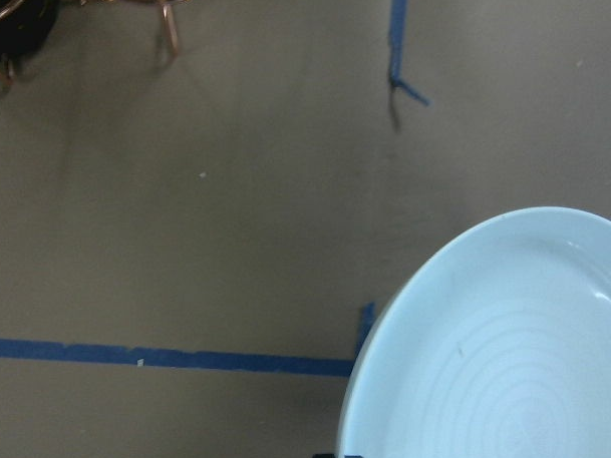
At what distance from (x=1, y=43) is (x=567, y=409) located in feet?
1.090

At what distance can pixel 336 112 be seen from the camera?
0.290 metres

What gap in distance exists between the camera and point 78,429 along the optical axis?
0.251m

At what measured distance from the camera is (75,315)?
0.255 metres

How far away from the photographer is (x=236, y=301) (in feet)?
0.889

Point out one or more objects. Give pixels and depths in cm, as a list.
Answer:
- plate (508,360): 19.6 cm

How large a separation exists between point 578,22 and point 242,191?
0.866ft

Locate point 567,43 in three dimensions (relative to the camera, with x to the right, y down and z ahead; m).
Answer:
(0.182, -0.129, 0.323)

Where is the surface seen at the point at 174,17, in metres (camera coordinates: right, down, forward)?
(-0.077, -0.124, 0.275)

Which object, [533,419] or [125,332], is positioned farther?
[125,332]

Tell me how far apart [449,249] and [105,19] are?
0.757 ft

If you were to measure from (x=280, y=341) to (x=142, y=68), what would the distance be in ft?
0.582

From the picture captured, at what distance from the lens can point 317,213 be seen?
11.16 inches

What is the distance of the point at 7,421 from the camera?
0.807ft

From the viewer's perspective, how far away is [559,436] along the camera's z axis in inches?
7.93

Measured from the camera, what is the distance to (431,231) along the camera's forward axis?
296 millimetres

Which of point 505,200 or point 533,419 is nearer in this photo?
point 533,419

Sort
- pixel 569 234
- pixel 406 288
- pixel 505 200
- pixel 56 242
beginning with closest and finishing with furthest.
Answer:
pixel 406 288 < pixel 569 234 < pixel 56 242 < pixel 505 200
